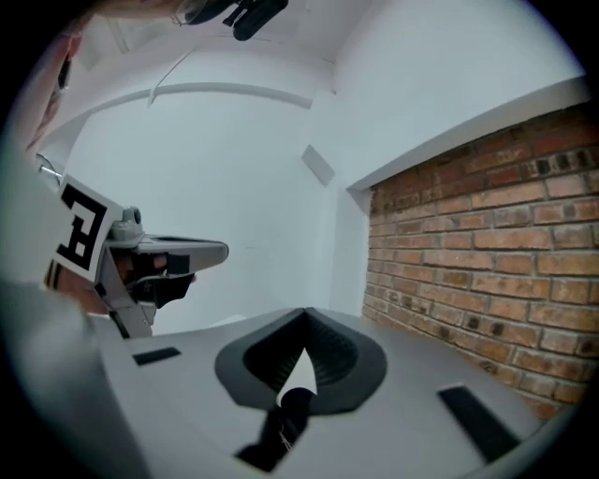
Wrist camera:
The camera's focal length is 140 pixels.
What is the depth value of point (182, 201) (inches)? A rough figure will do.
About 23 inches.
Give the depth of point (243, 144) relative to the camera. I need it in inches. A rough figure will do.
About 27 inches.
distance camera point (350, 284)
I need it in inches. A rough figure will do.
About 27 inches.
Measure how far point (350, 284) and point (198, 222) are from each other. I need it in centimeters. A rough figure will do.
About 83 centimeters.
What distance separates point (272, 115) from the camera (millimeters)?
About 755 millimeters.
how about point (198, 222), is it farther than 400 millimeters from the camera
Yes.
